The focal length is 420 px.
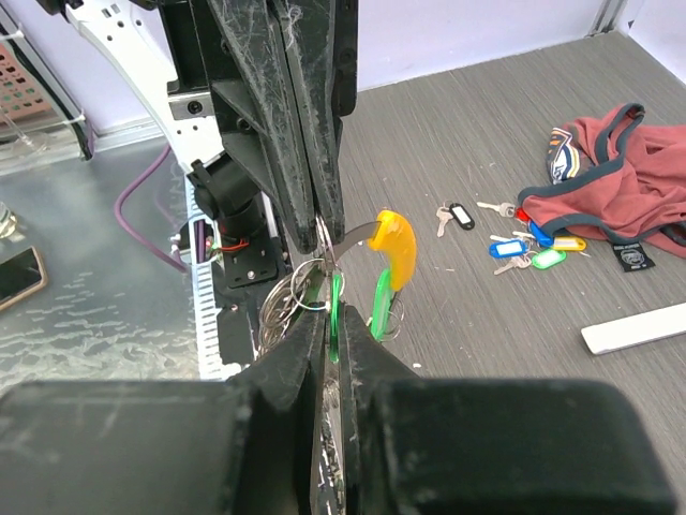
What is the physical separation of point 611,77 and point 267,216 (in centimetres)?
64.0

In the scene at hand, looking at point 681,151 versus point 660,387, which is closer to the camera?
point 660,387

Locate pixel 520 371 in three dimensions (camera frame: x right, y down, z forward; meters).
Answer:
(0.208, 0.124, 0.474)

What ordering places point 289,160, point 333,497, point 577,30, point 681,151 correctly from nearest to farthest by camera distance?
1. point 289,160
2. point 333,497
3. point 681,151
4. point 577,30

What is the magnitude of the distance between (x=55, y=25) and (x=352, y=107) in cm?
65.7

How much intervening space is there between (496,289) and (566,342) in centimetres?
9.9

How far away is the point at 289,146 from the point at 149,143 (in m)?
0.717

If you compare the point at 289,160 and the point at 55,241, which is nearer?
the point at 289,160

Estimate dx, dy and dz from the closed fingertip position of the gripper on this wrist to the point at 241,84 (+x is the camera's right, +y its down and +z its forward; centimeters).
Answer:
(-3.4, -8.6, 1.1)

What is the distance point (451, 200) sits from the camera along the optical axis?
61.3 centimetres

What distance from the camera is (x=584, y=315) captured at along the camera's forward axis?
1.647 feet

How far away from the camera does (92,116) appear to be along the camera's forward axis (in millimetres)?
734

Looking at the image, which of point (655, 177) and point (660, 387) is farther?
point (655, 177)

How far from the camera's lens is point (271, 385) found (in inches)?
3.07

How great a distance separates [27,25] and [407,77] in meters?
0.624

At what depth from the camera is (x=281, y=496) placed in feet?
0.205

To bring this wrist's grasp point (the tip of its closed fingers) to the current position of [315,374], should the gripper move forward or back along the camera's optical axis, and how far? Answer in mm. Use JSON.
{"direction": "back", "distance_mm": 49}

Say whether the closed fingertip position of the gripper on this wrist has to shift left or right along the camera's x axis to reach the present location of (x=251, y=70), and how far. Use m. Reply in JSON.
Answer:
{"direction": "left", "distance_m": 0.023}

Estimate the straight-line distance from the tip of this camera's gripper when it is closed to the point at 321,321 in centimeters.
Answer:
2.1

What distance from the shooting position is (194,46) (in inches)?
6.62

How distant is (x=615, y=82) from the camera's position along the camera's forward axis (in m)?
0.715

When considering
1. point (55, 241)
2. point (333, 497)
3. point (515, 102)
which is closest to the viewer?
point (333, 497)

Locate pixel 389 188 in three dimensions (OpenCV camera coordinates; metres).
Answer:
(0.079, -0.112, 0.636)

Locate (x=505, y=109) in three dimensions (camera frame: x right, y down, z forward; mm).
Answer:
(283, -256, 703)

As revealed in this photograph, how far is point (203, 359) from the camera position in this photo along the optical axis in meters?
0.516

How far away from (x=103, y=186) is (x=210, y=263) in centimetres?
26.8

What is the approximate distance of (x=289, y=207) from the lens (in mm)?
131
